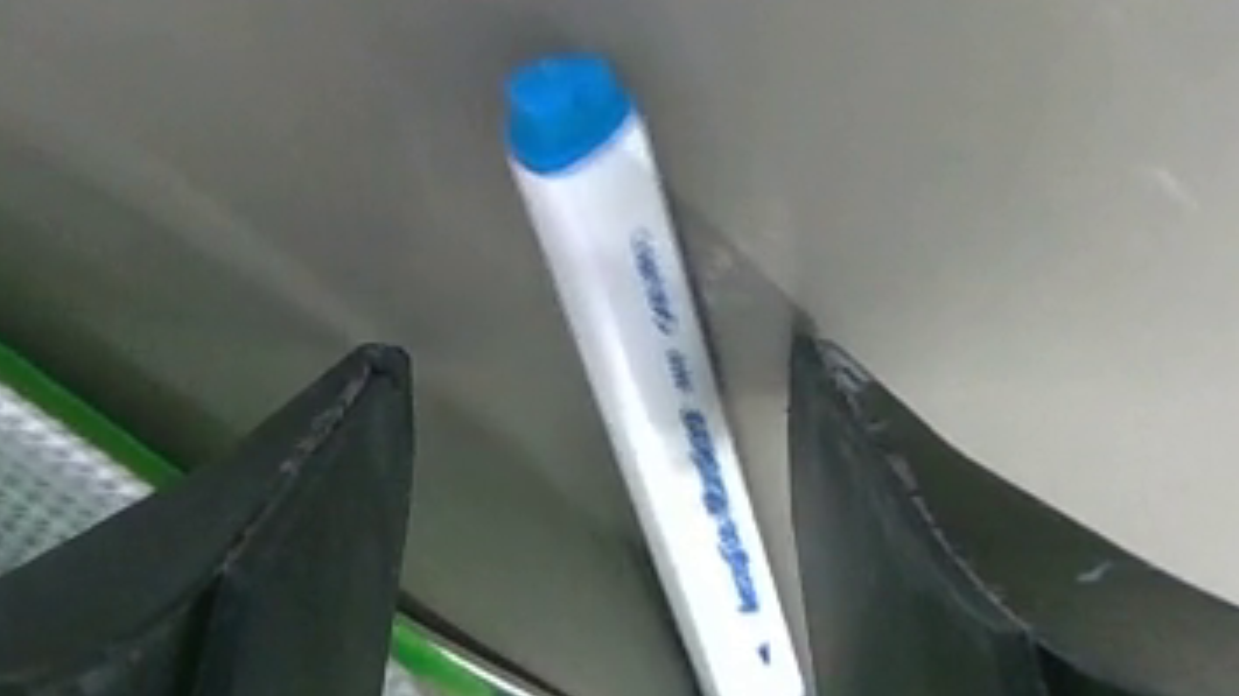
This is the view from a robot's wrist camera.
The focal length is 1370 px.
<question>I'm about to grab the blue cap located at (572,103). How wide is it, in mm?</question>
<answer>11mm</answer>
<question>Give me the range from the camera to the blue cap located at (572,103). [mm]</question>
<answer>128mm</answer>
